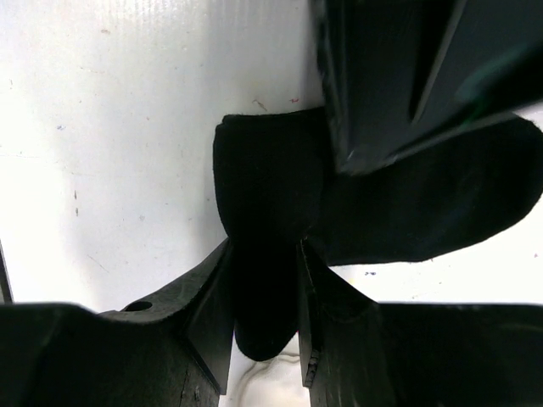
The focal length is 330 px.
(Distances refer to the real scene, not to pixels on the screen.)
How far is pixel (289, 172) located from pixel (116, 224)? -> 84mm
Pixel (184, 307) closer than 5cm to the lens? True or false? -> false
